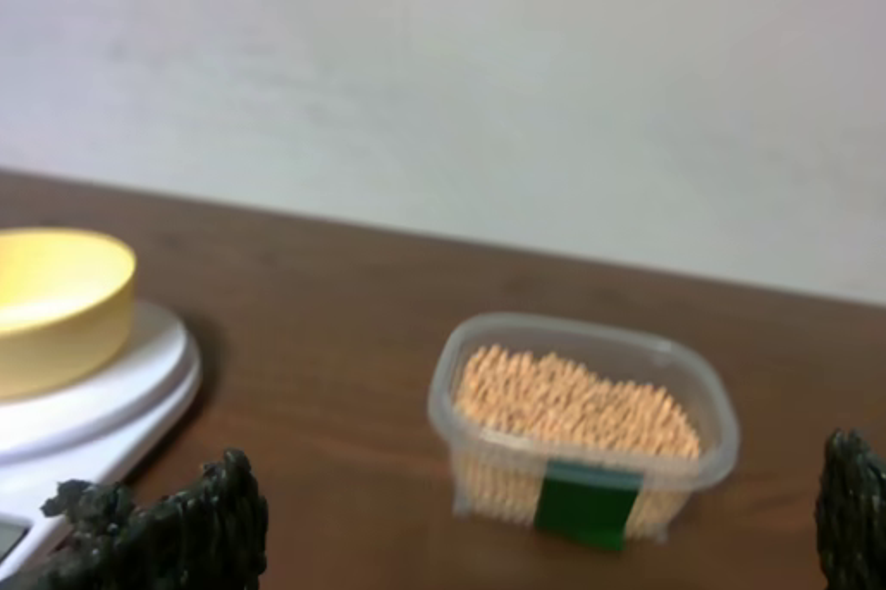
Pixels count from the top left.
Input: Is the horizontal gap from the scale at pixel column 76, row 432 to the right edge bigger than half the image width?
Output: yes
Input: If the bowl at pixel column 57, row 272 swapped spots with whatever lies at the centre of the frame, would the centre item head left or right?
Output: left
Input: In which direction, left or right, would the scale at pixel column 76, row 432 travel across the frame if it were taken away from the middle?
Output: left
